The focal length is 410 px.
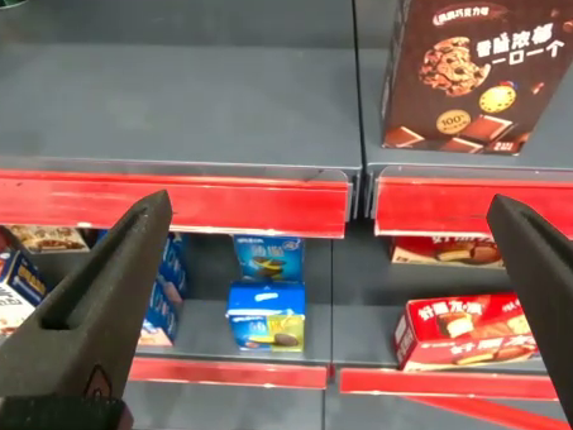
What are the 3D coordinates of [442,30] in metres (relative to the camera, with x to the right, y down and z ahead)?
(0.080, -0.094, 0.207)

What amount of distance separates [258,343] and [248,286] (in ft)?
0.311

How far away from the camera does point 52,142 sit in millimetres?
298

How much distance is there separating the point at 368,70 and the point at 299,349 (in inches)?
15.62

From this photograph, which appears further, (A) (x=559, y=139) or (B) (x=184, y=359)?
(B) (x=184, y=359)

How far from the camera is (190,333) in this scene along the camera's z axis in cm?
59.8

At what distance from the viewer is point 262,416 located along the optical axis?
0.823 metres

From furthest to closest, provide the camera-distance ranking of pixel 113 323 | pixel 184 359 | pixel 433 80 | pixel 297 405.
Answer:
pixel 297 405 → pixel 184 359 → pixel 433 80 → pixel 113 323

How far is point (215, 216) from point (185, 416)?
26.61 inches

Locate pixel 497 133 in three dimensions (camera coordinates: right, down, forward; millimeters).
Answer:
(135, -52, 255)

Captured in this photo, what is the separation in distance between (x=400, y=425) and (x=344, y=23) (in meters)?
0.763

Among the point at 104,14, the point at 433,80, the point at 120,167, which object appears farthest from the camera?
the point at 104,14

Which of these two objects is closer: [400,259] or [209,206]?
[209,206]

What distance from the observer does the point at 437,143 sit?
26.9 centimetres

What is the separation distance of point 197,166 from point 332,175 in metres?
0.092

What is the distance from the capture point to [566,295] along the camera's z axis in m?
0.085

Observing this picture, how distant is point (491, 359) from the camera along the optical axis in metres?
0.550

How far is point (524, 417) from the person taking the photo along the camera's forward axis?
80.5 centimetres

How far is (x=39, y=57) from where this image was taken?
0.364 metres

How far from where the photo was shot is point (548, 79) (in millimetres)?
220

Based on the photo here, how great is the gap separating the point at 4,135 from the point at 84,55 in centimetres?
10.6

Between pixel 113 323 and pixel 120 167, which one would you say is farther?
pixel 120 167

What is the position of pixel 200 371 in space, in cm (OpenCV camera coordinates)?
(-12.1, 22.2, 59.0)
